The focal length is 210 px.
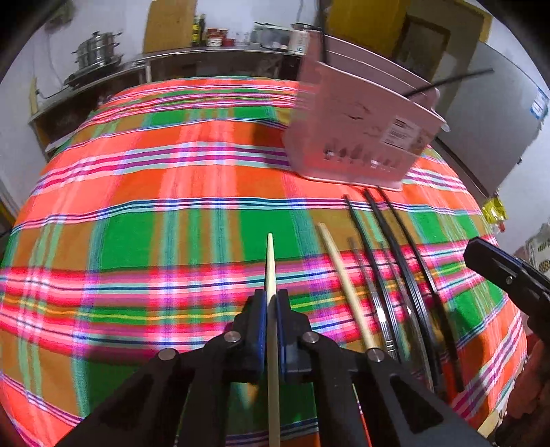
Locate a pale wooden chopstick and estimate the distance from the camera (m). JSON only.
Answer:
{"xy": [271, 261], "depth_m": 0.139}

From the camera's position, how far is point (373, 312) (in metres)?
0.135

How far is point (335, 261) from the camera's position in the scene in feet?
0.490

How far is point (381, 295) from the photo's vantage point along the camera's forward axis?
0.468 ft

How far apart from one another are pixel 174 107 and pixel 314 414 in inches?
14.64

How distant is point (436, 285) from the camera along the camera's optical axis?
0.511 feet

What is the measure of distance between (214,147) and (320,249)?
0.145 metres

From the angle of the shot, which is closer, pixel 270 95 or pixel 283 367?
pixel 283 367

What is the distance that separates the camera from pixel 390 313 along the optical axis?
13.5 centimetres

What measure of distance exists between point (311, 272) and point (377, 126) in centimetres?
14.2

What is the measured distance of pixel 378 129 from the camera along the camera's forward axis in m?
0.156

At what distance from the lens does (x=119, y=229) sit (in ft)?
0.426

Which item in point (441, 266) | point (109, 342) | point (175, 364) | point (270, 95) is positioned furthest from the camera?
point (270, 95)

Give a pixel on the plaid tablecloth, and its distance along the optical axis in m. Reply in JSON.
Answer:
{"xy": [155, 241], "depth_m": 0.133}

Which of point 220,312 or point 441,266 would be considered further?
point 441,266

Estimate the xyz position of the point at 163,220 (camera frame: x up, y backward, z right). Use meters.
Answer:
(0.015, -0.142, -0.081)

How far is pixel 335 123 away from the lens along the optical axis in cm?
15.4

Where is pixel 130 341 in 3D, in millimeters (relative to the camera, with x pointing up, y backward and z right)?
(-60, -94, -85)

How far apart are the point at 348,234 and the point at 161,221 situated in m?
0.148
